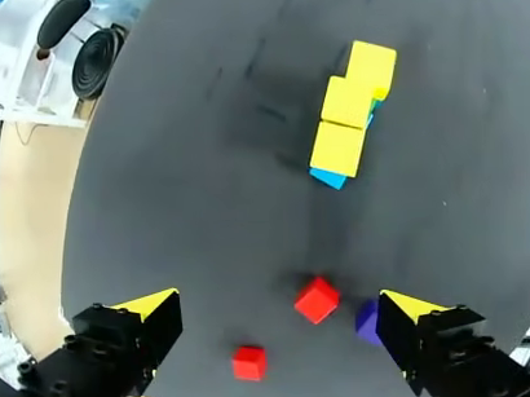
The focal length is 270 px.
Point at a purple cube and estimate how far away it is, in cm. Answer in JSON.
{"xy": [366, 317], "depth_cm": 23.7}
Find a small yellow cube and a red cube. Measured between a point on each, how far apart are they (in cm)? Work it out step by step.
Small yellow cube: at (347, 105), depth ≈ 16.4 cm
Red cube: at (318, 299), depth ≈ 23.8 cm
Difference in the image plane ≈ 15.4 cm
Depth difference = 23.8 - 16.4 = 7.4 cm
Distance = √(difference in the image plane² + depth difference²) = √(15.4² + 7.4²) = 17.1 cm
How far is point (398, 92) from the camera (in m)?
0.234
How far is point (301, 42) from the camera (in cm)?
25.3
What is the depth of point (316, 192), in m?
0.261
